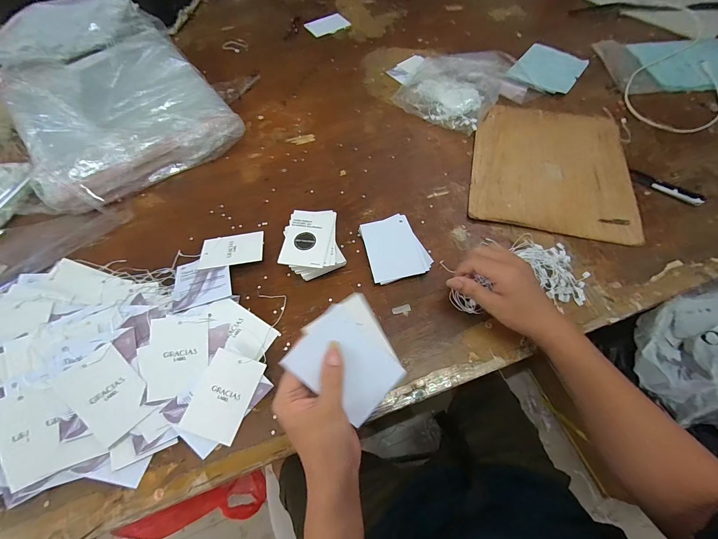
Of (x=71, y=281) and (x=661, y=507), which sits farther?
(x=71, y=281)

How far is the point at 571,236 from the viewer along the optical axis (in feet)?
1.435

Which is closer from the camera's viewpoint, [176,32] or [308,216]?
[308,216]

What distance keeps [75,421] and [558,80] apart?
90.1 cm

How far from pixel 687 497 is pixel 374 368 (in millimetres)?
304

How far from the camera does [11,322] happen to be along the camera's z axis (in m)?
0.336

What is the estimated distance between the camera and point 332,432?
25.8cm

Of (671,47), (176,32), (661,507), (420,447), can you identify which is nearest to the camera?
(661,507)

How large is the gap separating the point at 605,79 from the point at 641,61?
0.088 m

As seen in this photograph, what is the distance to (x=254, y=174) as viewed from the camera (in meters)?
0.524

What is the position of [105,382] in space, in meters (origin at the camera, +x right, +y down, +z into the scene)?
(-0.269, 0.120, 0.320)

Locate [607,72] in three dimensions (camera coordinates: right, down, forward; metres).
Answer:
(0.494, -0.391, 0.598)

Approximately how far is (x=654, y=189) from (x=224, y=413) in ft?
2.258

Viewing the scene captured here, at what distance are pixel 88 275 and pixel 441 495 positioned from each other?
0.532 metres

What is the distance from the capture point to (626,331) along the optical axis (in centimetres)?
73.2

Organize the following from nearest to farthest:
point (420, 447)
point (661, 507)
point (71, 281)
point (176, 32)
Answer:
point (661, 507), point (71, 281), point (176, 32), point (420, 447)

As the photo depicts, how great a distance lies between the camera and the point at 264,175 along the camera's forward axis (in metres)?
0.521

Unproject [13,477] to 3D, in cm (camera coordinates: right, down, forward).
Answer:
(-34.0, 20.4, 29.6)

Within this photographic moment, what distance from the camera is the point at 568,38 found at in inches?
26.59

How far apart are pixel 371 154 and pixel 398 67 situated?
258 millimetres

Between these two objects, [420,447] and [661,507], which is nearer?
[661,507]

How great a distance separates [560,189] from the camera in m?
0.476

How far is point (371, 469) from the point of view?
0.504 meters
